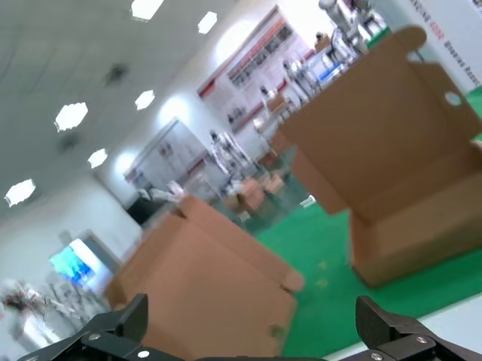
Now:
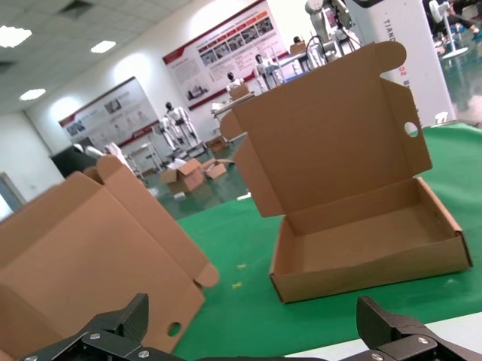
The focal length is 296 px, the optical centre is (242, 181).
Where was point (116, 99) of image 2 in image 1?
[165, 141]
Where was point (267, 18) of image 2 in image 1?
[284, 24]
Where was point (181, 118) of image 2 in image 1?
[227, 142]
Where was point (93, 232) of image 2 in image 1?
[191, 260]
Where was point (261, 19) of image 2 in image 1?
[279, 27]
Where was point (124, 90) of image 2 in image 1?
[170, 131]
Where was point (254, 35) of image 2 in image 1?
[276, 44]
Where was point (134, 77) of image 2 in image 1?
[176, 117]
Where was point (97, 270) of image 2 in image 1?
[202, 290]
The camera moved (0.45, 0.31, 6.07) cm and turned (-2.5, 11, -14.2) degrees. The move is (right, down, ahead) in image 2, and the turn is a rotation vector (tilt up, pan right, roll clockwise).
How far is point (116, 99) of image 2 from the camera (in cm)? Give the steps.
Same point in image 1: (165, 141)
Lens distortion: small
With the camera's turn undone = (165, 141) rotated by (2.5, -11, 14.2) degrees = (115, 98)
Disparity in x = 115 - 116 = -1 px, too small to triangulate
Estimated depth ≈ 574.8 cm
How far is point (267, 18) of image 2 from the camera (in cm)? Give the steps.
Same point in image 1: (284, 24)
Lens distortion: small
With the camera's turn undone = (284, 24) rotated by (2.5, -11, 14.2) degrees = (267, 19)
Disparity in y = 19 - 18 = 1 px, too small to triangulate
Estimated depth ≈ 539.4 cm
